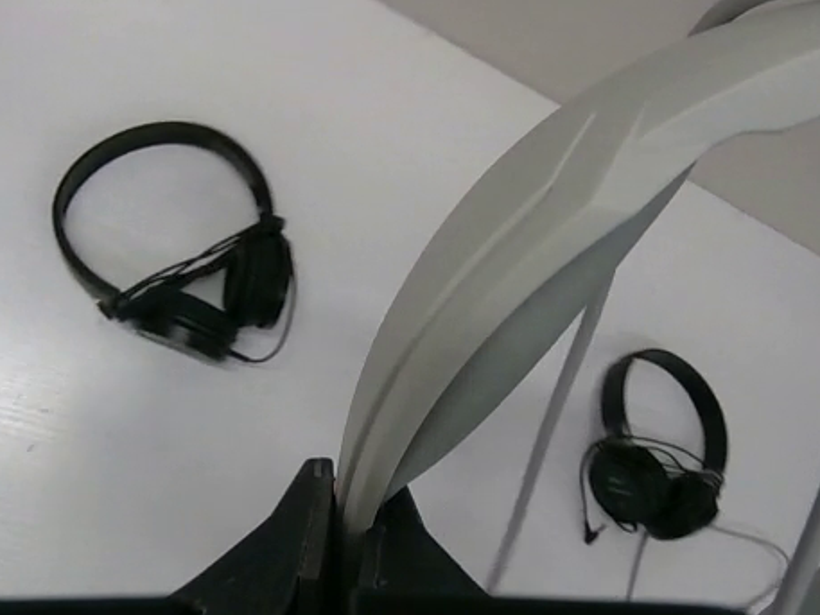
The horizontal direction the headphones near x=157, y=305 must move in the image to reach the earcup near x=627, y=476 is right.
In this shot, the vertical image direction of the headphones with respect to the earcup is up.
